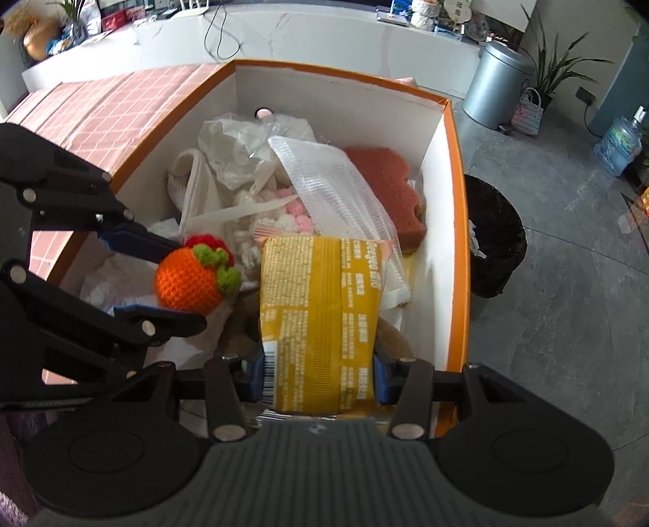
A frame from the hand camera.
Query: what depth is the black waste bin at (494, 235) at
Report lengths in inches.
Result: Estimated at 24.5 in.
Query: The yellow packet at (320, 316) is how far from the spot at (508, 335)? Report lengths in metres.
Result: It comes to 0.756 m.
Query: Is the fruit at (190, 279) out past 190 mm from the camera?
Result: no
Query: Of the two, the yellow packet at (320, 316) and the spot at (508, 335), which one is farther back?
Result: I think the spot at (508, 335).
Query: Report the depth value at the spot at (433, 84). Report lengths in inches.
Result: That's 48.7 in.
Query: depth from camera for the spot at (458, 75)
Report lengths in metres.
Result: 1.153 m or so.
